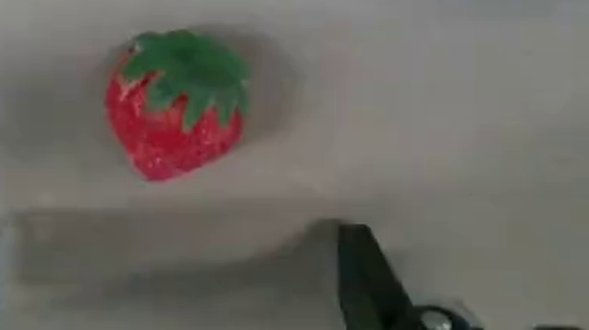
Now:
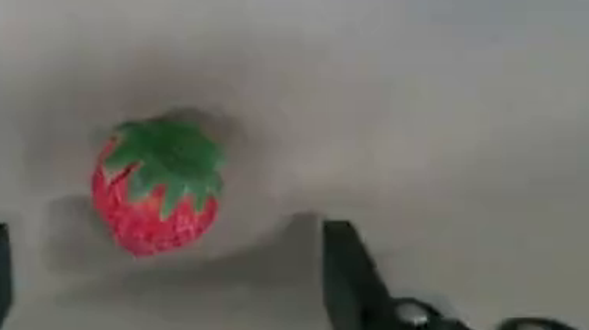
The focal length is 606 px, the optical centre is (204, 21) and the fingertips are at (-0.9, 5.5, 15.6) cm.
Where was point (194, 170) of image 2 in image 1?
[219, 79]
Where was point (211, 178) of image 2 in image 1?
[237, 91]
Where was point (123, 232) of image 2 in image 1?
[141, 152]
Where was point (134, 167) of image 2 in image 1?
[154, 76]
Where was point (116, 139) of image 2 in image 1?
[132, 50]
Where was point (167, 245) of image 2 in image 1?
[188, 164]
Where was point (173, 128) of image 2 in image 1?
[195, 39]
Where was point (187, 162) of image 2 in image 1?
[211, 72]
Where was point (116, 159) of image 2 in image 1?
[134, 69]
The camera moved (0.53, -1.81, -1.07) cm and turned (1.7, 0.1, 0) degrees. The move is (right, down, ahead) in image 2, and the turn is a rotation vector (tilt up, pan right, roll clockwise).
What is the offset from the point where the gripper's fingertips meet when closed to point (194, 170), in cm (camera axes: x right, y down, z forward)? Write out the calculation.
In image 1: (219, 79)
Lens distortion: small
Corrected for the turn = (219, 79) rotated by (-1.7, -0.1, 0) degrees = (218, 97)
Parallax in y = 97 − 170 = -73 px
Pixels from centre = 97 − 21 = 76 px
Depth = (focal length × move down − pixels from centre × move ahead) / parallax = (606 × (-1.81) − 76 × (-1.07)) / (-73) = (-1096.86 − (-81.32)) / (-73) = -1015.54 / (-73) = 13.9 cm
Right of the camera = (x − centre x) × depth / focal length = (194 − 204) × 13.9 / 606 = -0.2 cm
Down from the camera = (y − centre y) × depth / focal length = (170 − 21) × 13.9 / 606 = 3.4 cm
Offset = (right, down, depth) − fingertips = (-0.2, 3.4, 13.9) − (-0.9, 5.5, 15.6) = (0.7, -2.1, -1.7) cm
If I closed now, would that point be between the fingertips? no
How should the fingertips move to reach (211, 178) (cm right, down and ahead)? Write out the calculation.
In image 1: (237, 91)
Lens distortion: small
Corrected for the turn = (237, 91) rotated by (-1.7, -0.1, 0) degrees = (236, 109)
Parallax in y = 109 − 178 = -69 px
Pixels from centre = 109 − 21 = 88 px
Depth = (focal length × move down − pixels from centre × move ahead) / parallax = (606 × (-1.81) − 88 × (-1.07)) / (-69) = (-1096.86 − (-94.16)) / (-69) = -1002.7 / (-69) = 14.5 cm
Right of the camera = (x − centre x) × depth / focal length = (211 − 204) × 14.5 / 606 = 0.2 cm
Down from the camera = (y − centre y) × depth / focal length = (178 − 21) × 14.5 / 606 = 3.8 cm
Offset = (right, down, depth) − fingertips = (0.2, 3.8, 14.5) − (-0.9, 5.5, 15.6) = (1.1, -1.7, -1.1) cm
If I closed now, would that point be between the fingertips? maybe
